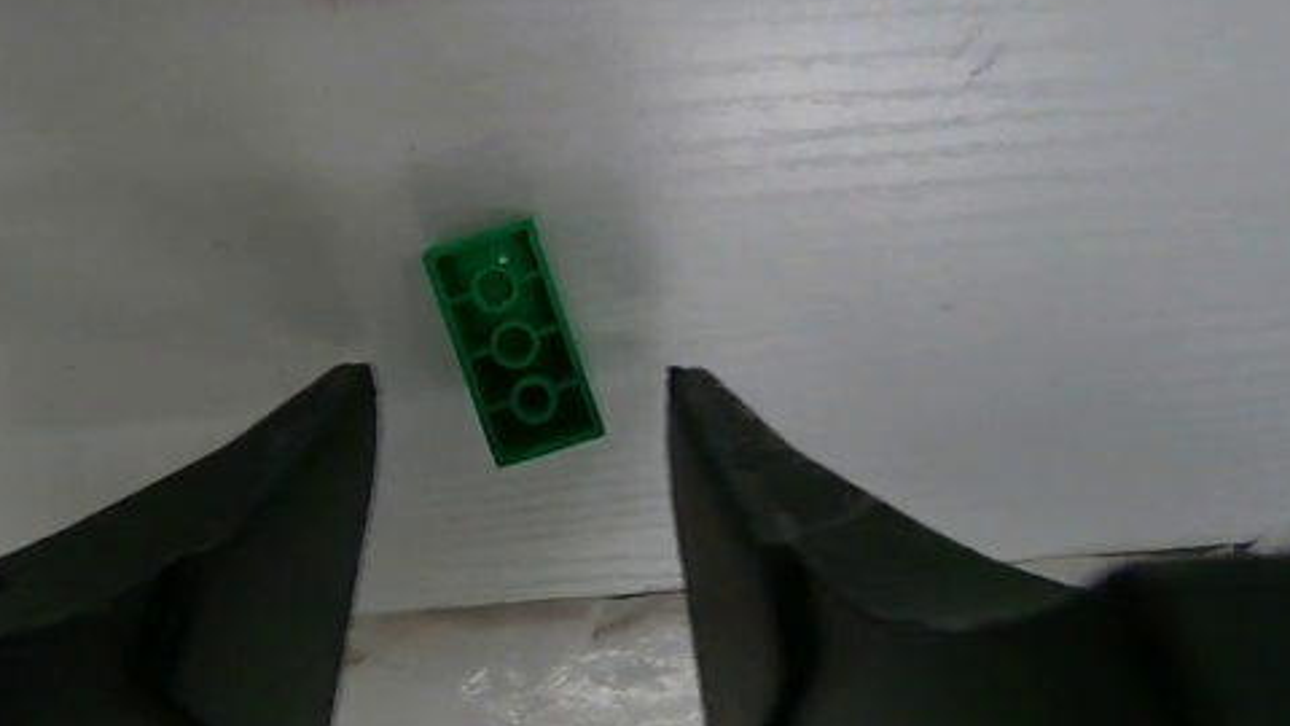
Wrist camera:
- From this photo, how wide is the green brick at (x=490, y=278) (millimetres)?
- 16 mm
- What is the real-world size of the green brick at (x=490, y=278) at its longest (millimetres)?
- 32 mm
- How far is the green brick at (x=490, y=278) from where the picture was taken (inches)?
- 5.6 in
